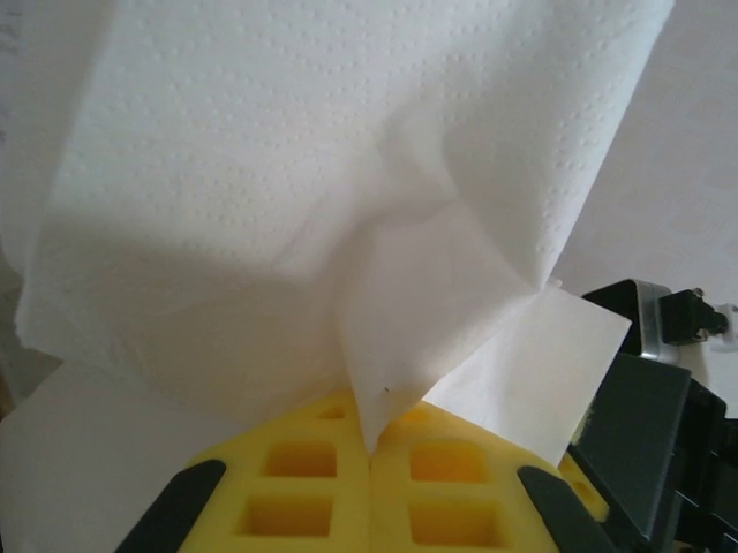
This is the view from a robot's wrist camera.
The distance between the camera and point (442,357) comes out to 8.0 cm.
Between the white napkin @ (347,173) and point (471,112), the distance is 2.5 cm.
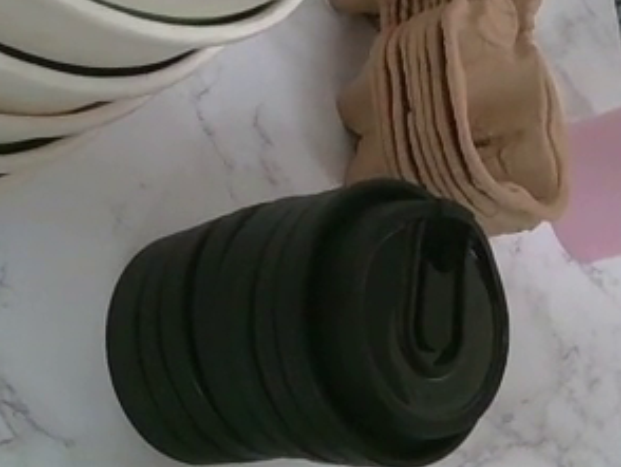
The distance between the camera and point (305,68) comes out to 41.8 cm.
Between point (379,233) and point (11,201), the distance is 12.7 cm.
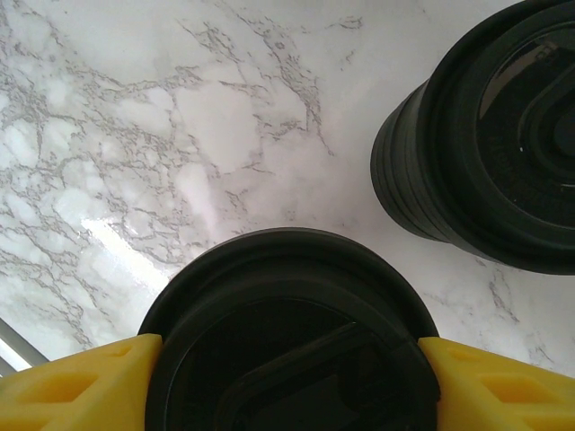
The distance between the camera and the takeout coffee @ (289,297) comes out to 8.0 cm.
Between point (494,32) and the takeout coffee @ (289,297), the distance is 10.7 cm.
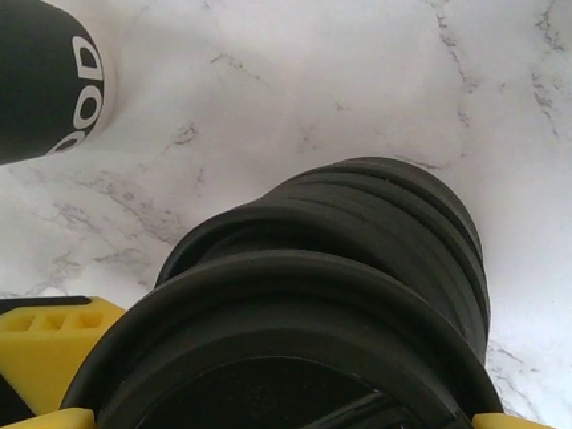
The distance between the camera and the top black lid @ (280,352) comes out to 8.0 cm.
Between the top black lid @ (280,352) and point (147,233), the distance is 18.9 cm.
